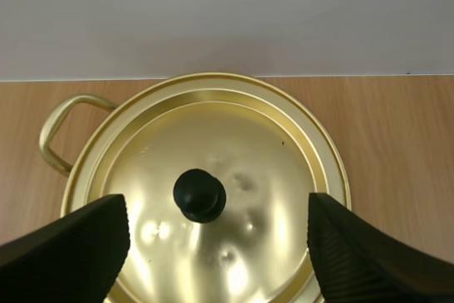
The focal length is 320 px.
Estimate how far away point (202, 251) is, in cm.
17.8
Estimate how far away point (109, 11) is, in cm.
21.9
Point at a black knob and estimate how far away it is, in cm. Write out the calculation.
Pixel: (199, 194)
Edge pixels: (176, 181), (221, 211)
Apparent size = sqrt((221 - 176)^2 + (211 - 181)^2) = 54 px
True size: about 3.0 cm
Depth = focal length * true size / apparent size = 320 * 3.0 / 54 = 17.8 cm
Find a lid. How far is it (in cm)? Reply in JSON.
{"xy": [222, 258], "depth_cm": 17.7}
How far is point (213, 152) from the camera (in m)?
0.201
